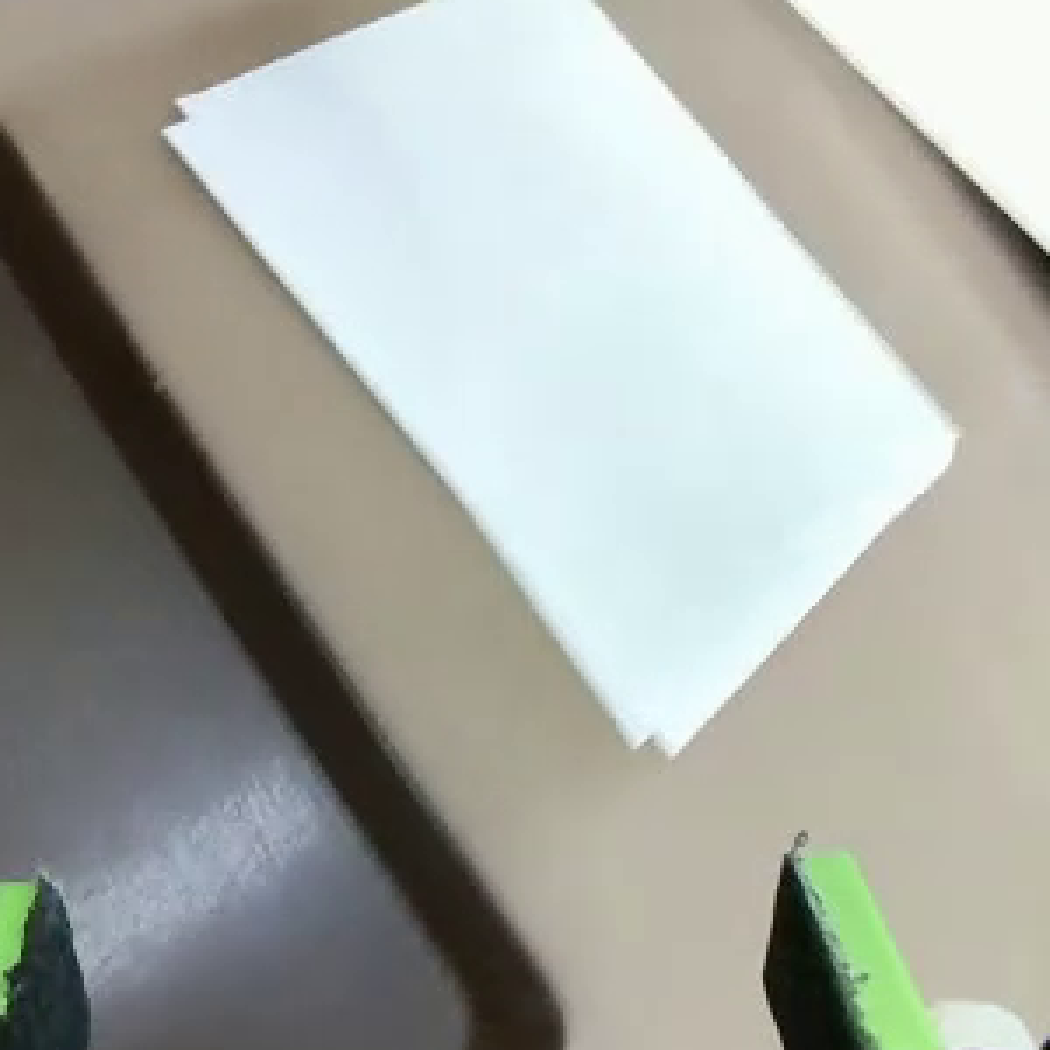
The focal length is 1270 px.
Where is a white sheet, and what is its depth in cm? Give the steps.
Location: (666, 421)
Edges: (367, 28), (807, 607)
Size in pixels = √((807 − 367)² + (607 − 28)²) = 727 px
Physical size ≈ 29.8 cm
Distance from the camera = focal length × physical size / size in pixels = 1270 × 29.8 / 727 = 52.1 cm
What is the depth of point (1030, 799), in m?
0.481
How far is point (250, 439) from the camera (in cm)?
43.2
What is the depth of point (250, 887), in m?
0.378
